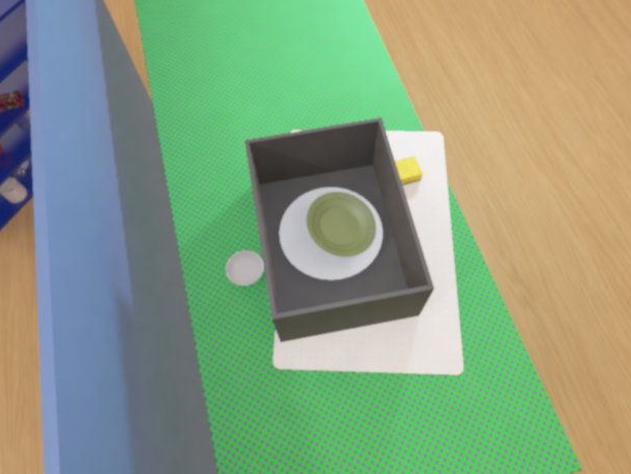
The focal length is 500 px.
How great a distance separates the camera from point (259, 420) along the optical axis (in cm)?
97.2

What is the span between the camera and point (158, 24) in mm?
1459

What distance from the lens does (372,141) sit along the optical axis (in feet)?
3.714

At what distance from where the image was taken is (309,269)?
1.084 m

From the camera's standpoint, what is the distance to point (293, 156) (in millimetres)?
1126

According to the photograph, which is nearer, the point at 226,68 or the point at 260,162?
the point at 260,162

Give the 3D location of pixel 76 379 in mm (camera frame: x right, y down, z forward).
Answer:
(-368, 220, 762)

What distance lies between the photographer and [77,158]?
1037mm

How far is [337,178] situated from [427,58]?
1522 mm

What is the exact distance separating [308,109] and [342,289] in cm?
50.8

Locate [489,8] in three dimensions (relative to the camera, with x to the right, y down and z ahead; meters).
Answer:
(0.903, -1.183, 2.578)

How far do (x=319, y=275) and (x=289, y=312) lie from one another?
0.660 ft

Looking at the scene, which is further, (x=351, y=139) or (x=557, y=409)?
(x=557, y=409)

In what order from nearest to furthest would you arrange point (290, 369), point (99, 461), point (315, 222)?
point (99, 461), point (290, 369), point (315, 222)

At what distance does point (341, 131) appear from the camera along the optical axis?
1.077m

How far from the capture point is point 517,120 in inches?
89.09

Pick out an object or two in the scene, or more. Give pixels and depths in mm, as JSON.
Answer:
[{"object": "bowl", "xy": [244, 268], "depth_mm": 1110}, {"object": "plate", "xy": [341, 224], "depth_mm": 1123}]

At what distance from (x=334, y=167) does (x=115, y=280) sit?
1.833 feet
